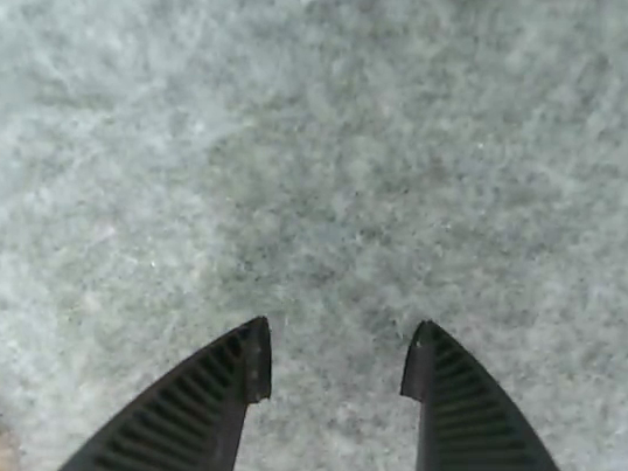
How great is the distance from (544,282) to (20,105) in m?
0.124

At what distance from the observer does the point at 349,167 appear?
118 mm

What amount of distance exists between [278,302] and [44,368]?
0.214 ft

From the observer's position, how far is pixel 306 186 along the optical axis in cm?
12.0

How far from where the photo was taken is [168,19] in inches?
4.27

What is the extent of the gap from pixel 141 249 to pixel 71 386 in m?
0.045

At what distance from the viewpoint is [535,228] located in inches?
4.78

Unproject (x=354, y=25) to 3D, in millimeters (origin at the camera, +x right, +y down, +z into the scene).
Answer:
(8, -42, 109)

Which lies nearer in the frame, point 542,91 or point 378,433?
point 542,91

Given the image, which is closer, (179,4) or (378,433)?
(179,4)

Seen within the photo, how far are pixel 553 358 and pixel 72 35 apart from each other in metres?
0.131

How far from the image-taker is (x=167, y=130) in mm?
116

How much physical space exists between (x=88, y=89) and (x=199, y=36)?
2.7 cm

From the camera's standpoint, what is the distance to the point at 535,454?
0.089 meters

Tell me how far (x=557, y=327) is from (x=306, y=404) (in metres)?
0.065

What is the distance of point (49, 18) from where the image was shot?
109mm

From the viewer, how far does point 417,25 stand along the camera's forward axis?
0.108 metres

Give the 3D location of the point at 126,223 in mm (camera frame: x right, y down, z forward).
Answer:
(-44, -3, 123)

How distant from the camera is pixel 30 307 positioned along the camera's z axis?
0.131 m

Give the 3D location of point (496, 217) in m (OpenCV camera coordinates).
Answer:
(0.041, -0.004, 0.121)

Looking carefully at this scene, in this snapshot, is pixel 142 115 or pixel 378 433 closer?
pixel 142 115
